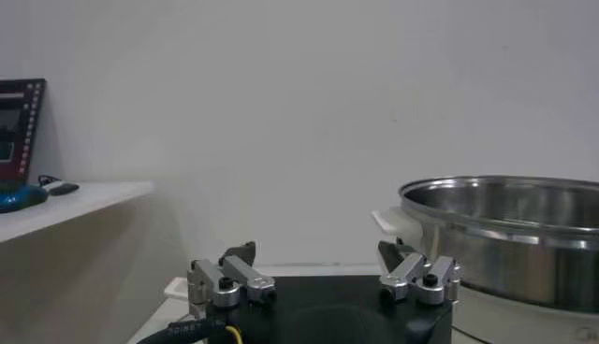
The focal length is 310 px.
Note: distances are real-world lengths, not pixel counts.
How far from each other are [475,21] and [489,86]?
0.437 feet

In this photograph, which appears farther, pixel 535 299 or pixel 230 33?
pixel 230 33

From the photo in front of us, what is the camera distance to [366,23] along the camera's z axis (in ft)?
2.06

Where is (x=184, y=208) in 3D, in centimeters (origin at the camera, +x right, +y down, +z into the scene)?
(-26.9, 7.8, 70.1)

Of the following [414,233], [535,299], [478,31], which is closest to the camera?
[535,299]

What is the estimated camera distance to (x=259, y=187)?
687mm

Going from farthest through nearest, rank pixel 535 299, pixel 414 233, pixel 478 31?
pixel 478 31 → pixel 414 233 → pixel 535 299

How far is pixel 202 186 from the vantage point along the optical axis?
2.266 feet

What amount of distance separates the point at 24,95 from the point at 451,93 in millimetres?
919

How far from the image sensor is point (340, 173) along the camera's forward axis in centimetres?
67.7

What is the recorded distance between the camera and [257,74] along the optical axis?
0.65 meters

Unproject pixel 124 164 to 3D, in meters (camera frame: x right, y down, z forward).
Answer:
(-0.400, -0.024, 0.687)

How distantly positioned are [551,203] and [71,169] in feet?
3.06

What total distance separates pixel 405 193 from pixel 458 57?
1.242ft

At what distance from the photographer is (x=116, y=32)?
64.6 centimetres

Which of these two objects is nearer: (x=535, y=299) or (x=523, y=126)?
(x=535, y=299)

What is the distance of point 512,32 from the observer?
2.042ft

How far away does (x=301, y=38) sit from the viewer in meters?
0.64

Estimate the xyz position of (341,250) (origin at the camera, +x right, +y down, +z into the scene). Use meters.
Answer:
(0.089, 0.173, 0.707)

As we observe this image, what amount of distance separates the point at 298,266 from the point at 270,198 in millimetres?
167

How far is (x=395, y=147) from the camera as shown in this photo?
2.184 feet

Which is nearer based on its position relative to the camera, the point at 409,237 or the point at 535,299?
the point at 535,299

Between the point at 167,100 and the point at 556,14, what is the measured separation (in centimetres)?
82.4
